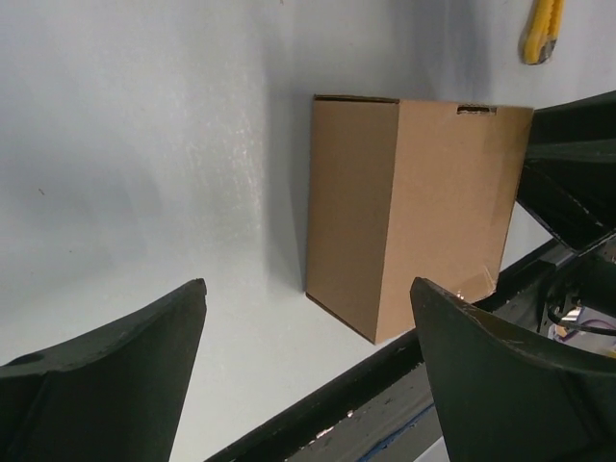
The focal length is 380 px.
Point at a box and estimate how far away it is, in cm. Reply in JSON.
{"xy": [414, 178], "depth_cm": 16.1}
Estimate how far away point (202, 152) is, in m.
0.167
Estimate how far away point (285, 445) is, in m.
0.264
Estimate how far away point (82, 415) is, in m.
0.069
